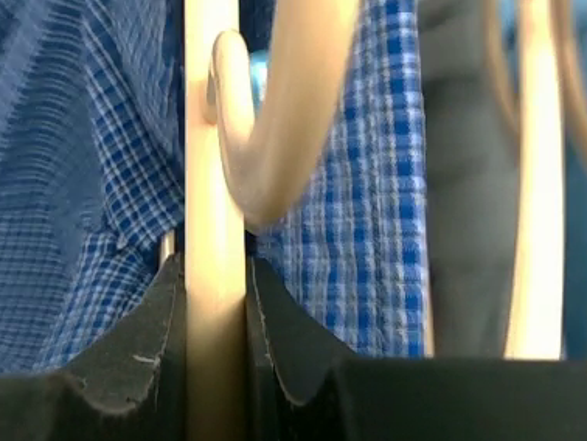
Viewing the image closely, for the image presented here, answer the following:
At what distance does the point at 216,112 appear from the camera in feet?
0.368

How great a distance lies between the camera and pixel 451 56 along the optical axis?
0.293 m

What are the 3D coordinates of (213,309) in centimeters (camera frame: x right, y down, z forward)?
(-1.5, 1.6, 11.3)

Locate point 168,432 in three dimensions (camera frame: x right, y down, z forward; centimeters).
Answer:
(-1.7, 2.8, 8.1)

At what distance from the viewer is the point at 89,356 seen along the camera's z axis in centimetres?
8.5

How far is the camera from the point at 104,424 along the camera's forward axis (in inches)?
1.82

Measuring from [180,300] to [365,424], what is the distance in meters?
0.079

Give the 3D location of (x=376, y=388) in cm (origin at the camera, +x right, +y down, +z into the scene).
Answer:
(0.5, 1.0, 3.6)

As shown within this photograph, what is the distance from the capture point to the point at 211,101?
0.377ft

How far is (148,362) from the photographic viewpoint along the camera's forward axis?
0.270 feet

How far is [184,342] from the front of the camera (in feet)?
0.336

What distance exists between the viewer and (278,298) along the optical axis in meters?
0.112

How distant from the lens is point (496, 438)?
3.4 cm
